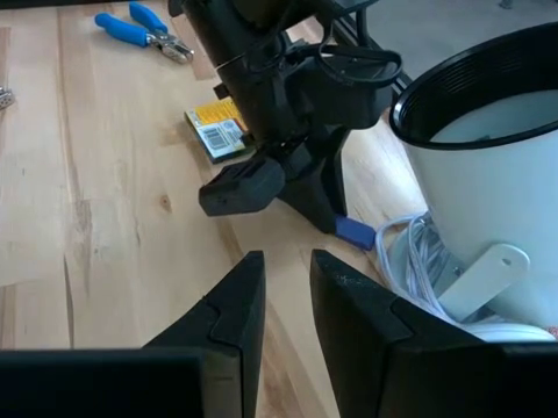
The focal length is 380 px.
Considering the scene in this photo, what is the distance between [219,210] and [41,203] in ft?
0.548

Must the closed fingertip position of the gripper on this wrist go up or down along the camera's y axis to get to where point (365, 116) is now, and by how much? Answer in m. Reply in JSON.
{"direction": "up", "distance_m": 0.078}

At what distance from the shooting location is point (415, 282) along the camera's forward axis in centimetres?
27.7

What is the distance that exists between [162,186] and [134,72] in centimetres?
17.9

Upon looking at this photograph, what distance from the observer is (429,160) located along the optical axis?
0.639 feet

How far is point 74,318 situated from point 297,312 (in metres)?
0.159

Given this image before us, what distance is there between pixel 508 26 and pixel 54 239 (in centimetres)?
326.2

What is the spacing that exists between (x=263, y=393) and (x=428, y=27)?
2803 millimetres

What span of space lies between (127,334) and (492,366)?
0.857 ft

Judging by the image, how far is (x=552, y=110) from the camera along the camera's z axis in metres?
0.231

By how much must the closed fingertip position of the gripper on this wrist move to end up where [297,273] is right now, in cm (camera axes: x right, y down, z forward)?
(0.9, 3.4, 19.7)

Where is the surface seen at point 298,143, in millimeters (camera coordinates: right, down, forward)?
(14, -48, 280)

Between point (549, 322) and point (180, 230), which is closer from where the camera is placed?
point (549, 322)

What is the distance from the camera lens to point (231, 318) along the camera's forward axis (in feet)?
0.221

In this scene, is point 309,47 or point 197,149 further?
point 197,149

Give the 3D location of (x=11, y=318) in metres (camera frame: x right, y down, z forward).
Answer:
(-0.186, 0.076, 0.251)

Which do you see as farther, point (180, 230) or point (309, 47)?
point (180, 230)

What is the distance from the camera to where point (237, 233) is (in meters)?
0.320

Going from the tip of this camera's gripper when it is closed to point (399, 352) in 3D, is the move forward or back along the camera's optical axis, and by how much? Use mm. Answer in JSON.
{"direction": "back", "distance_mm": 49}

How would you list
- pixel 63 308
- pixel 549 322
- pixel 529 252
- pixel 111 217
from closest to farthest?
pixel 529 252 → pixel 549 322 → pixel 63 308 → pixel 111 217

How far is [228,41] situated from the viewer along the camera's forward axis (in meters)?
0.242

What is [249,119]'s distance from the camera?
0.914ft

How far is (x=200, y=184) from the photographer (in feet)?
1.133

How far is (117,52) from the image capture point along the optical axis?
44.9cm

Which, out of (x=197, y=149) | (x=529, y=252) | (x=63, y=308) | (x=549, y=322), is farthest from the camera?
(x=197, y=149)

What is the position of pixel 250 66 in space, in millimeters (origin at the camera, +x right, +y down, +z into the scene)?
(-19, -95, 250)

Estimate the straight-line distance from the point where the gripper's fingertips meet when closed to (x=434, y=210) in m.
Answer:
0.147
